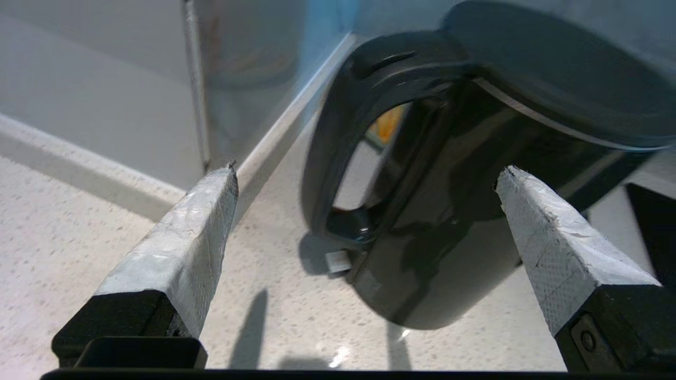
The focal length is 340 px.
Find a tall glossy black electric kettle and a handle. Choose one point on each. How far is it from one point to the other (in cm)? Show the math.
Tall glossy black electric kettle: pixel (531, 98), depth ≈ 14.4 cm
Handle: pixel (402, 69), depth ≈ 14.4 cm
Difference across the image ≈ 5.6 cm
Depth difference = 14.4 - 14.4 = 0.0 cm
Straight-line distance = sqrt(difference across the image^2 + depth difference^2) = sqrt(5.6^2 + 0.0^2) = 5.6 cm
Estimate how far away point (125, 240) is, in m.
0.295
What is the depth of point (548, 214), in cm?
9.7
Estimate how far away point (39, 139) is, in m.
0.293
